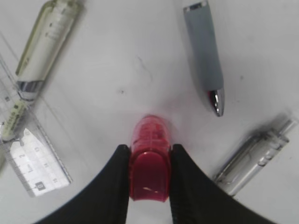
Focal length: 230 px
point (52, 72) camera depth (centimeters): 12
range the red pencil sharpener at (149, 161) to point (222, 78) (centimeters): 6
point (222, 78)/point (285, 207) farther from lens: point (285, 207)
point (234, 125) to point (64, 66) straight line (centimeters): 10
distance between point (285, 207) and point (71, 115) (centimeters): 15
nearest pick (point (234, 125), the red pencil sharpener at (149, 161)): red pencil sharpener at (149, 161)
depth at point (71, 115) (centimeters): 13
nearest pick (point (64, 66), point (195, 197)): point (195, 197)
